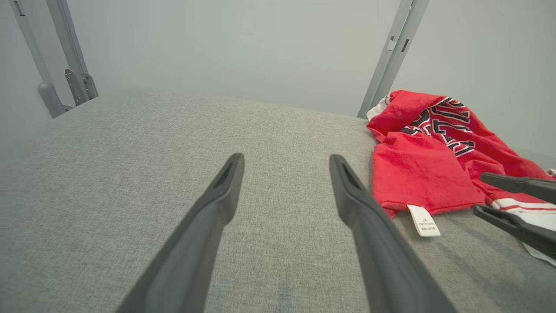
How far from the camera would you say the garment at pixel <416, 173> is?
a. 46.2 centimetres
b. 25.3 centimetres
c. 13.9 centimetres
b

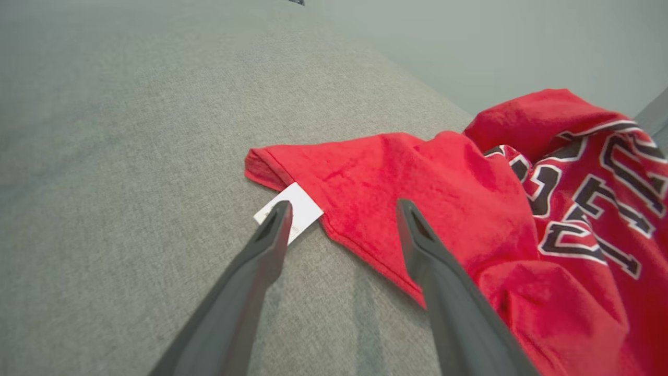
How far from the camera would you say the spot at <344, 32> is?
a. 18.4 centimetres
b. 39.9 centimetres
b

